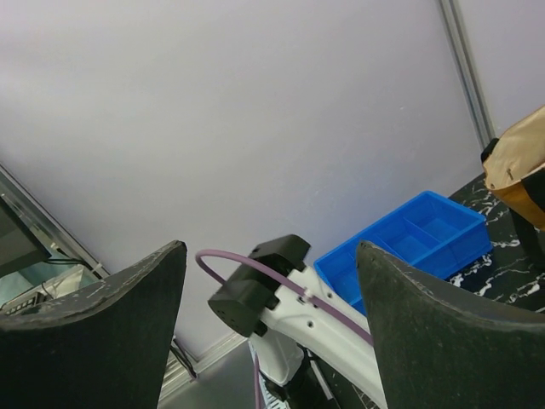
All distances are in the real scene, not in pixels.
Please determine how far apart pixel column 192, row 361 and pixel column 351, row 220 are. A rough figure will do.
About 57 cm
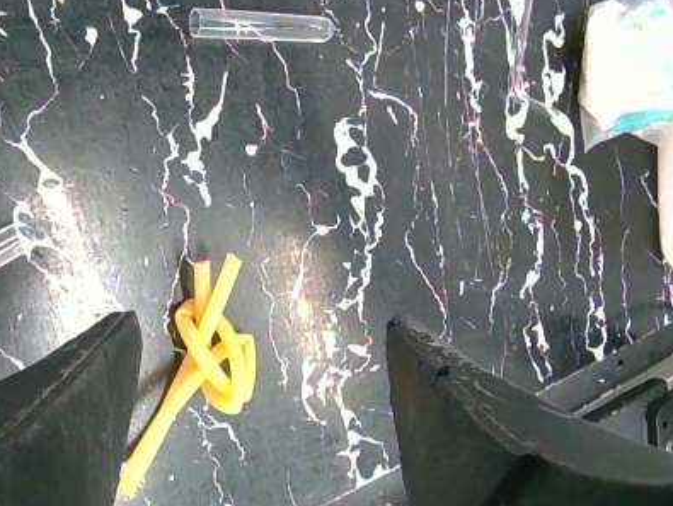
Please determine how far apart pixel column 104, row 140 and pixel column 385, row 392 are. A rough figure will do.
About 21 cm
